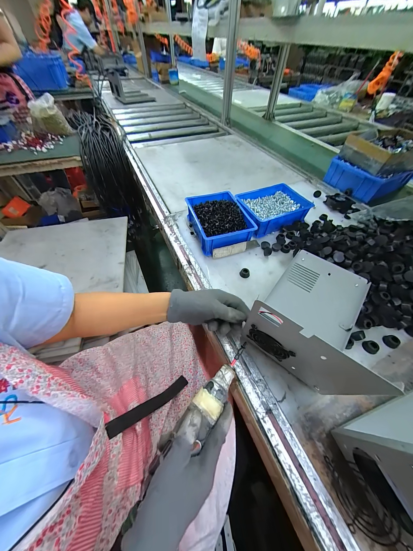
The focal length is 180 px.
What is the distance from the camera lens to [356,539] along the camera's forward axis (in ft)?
0.712

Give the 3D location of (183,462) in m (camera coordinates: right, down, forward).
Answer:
(-0.025, 0.205, 0.201)

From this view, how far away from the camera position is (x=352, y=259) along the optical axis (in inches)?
16.49

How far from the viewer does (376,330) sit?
36.4cm

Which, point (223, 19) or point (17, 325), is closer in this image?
point (17, 325)

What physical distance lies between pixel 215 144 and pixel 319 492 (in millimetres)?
1183

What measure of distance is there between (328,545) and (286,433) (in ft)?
0.331

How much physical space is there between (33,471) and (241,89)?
3.017m

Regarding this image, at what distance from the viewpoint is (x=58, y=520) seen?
0.154 m

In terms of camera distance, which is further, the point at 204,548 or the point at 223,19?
the point at 223,19

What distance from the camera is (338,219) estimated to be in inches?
23.08

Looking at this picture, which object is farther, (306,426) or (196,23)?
(196,23)

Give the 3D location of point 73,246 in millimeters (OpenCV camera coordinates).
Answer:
(-644, -140, 884)

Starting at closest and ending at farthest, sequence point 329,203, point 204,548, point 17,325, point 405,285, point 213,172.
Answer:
point 17,325 → point 204,548 → point 405,285 → point 329,203 → point 213,172

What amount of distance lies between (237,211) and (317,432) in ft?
1.554

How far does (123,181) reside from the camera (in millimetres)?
1010

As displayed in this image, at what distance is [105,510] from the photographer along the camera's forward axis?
0.243 meters

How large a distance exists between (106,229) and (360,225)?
1025mm

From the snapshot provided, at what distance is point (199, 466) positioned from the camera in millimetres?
209

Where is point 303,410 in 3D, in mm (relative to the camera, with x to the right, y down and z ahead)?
(154, 215, 291)

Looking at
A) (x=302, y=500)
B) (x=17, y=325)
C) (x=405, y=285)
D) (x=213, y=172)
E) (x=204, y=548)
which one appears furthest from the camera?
(x=213, y=172)

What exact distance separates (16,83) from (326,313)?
73.05 inches

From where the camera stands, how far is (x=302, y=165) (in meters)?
0.831
